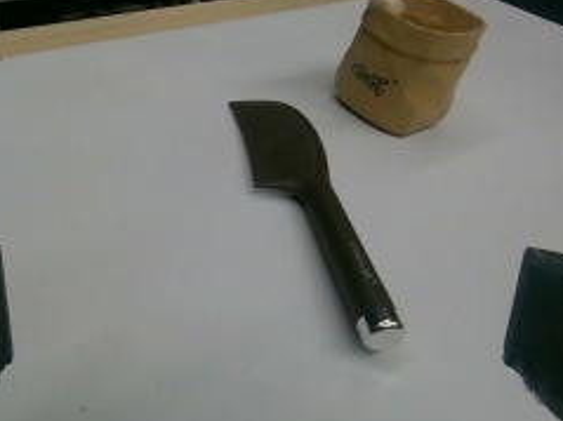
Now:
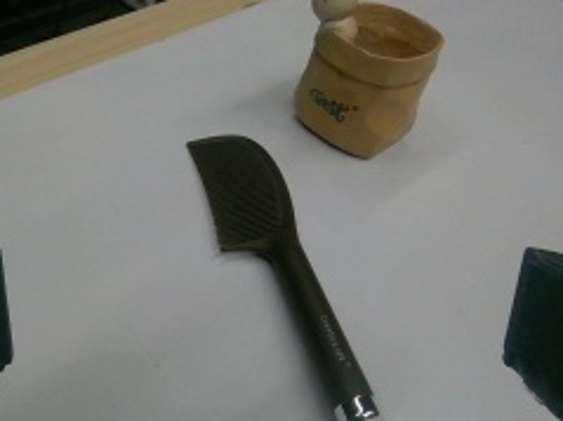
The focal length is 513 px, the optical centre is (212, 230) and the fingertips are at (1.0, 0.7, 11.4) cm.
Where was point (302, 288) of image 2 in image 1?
[331, 220]
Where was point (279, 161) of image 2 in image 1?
[315, 124]
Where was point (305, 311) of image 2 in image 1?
[333, 240]
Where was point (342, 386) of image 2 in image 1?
[367, 299]
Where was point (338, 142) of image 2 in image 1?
[374, 118]
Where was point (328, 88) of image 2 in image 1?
[370, 61]
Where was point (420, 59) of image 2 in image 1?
[462, 37]
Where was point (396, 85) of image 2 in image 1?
[437, 60]
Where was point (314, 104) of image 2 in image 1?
[355, 80]
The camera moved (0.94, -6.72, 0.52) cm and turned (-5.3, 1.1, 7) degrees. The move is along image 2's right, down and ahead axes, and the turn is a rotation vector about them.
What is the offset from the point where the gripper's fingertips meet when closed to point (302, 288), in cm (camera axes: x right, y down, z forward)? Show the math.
Match in image 1: (331, 220)
Lens distortion: small
With the camera's turn undone = (331, 220) rotated by (5.3, -1.1, -7) degrees = (317, 159)
Parallax in y = 159 − 288 = -129 px
Pixels from centre = 159 − 230 = -71 px
Depth = (focal length × move down − pixels from centre × move ahead) / parallax = (513 × (-6.72) − (-71) × 0.52) / (-129) = (-3447.36 − (-36.92)) / (-129) = -3410.44 / (-129) = 26.4 cm
Right of the camera = (x − centre x) × depth / focal length = (302 − 212) × 26.4 / 513 = 4.6 cm
Down from the camera = (y − centre y) × depth / focal length = (288 − 230) × 26.4 / 513 = 3.0 cm
Offset = (right, down, depth) − fingertips = (4.6, 3.0, 26.4) − (1.0, 0.7, 11.4) = (3.6, 2.3, 15.0) cm
Would the fingertips close on that exact spot? no
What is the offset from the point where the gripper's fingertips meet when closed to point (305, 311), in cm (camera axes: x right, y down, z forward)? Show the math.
Match in image 1: (333, 240)
Lens distortion: small
With the camera's turn undone = (333, 240) rotated by (5.3, -1.1, -7) degrees = (321, 178)
Parallax in y = 178 − 311 = -133 px
Pixels from centre = 178 − 230 = -52 px
Depth = (focal length × move down − pixels from centre × move ahead) / parallax = (513 × (-6.72) − (-52) × 0.52) / (-133) = (-3447.36 − (-27.04)) / (-133) = -3420.32 / (-133) = 25.7 cm
Right of the camera = (x − centre x) × depth / focal length = (305 − 212) × 25.7 / 513 = 4.7 cm
Down from the camera = (y − centre y) × depth / focal length = (311 − 230) × 25.7 / 513 = 4.1 cm
Offset = (right, down, depth) − fingertips = (4.7, 4.1, 25.7) − (1.0, 0.7, 11.4) = (3.7, 3.4, 14.3) cm
Would the fingertips close on that exact spot? no
